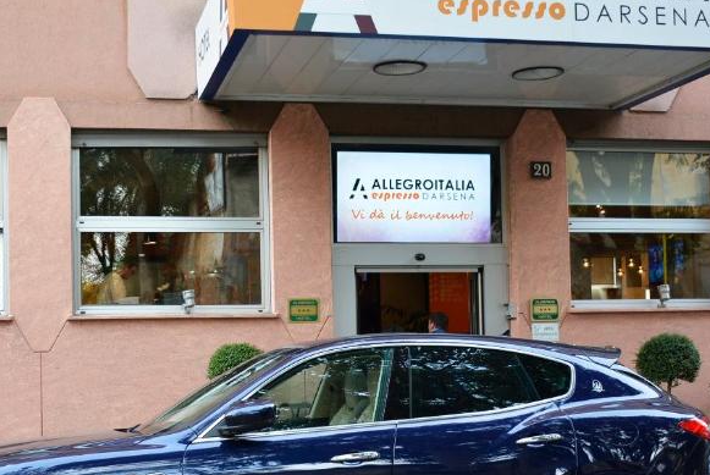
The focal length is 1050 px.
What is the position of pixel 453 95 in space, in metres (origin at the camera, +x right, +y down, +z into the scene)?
(1.03, -1.48, 11.13)

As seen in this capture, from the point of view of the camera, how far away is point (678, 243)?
1221cm

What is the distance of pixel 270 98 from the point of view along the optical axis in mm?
10785

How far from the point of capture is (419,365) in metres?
5.82

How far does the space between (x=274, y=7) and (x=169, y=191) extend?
3.14 metres

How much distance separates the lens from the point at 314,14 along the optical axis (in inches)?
330

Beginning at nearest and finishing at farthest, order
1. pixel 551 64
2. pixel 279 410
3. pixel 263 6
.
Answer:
pixel 279 410
pixel 263 6
pixel 551 64

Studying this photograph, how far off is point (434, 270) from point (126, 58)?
3.94 meters

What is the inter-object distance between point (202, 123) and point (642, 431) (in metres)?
6.22

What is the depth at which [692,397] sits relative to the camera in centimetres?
1167

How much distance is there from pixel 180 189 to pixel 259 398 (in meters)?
5.67

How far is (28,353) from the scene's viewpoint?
10020mm

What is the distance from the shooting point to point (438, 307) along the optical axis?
1185 centimetres

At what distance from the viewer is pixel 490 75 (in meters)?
10.3

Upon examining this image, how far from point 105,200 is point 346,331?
286cm

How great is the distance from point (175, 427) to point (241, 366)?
936 mm

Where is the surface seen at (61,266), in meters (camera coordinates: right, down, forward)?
(-2.90, 0.29, 10.18)

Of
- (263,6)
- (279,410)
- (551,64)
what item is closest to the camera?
(279,410)

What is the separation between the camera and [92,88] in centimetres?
1046

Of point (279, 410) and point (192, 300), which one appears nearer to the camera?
point (279, 410)

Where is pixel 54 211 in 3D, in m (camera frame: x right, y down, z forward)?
(-2.98, -0.26, 10.23)

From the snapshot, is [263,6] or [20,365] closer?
[263,6]
